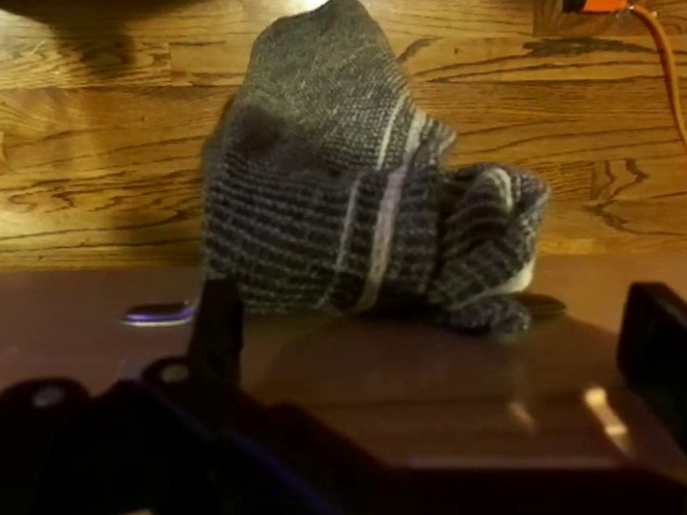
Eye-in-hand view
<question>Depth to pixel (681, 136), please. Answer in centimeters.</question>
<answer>Depth: 106.3 cm.</answer>
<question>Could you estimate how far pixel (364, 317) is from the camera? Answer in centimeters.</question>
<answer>The camera is 20.4 cm from pixel (364, 317).</answer>
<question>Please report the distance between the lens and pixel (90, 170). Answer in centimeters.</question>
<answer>Pixel (90, 170) sits about 98.4 cm away.</answer>
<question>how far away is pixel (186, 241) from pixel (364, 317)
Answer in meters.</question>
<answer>About 0.854 m, straight-line.</answer>
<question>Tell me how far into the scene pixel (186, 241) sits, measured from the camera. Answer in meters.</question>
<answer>Pixel (186, 241) sits about 1.024 m away.</answer>
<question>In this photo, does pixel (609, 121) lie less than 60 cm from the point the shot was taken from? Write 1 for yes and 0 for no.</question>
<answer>0</answer>
